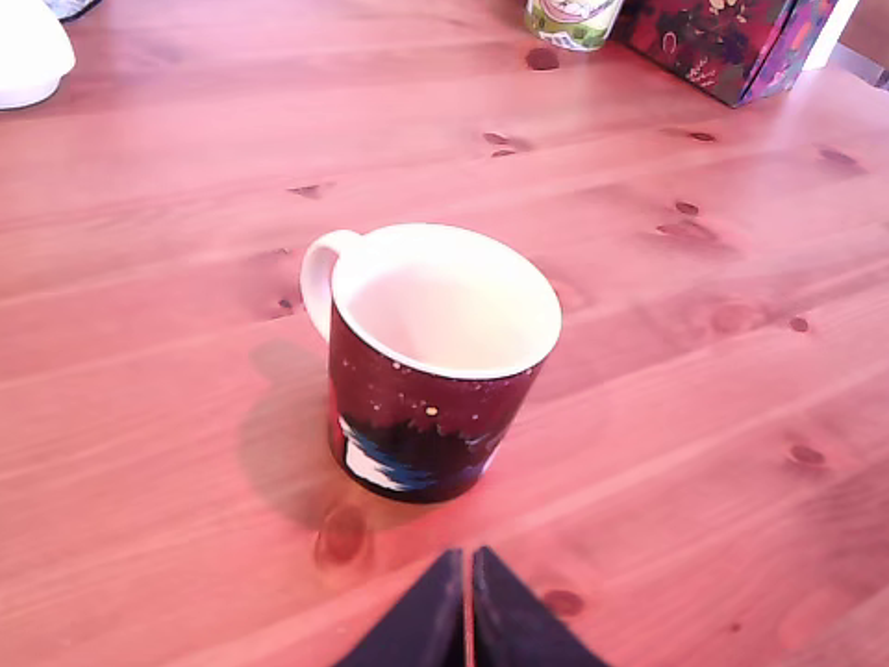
the cup at <439, 325>_width ... 0.082 meters.
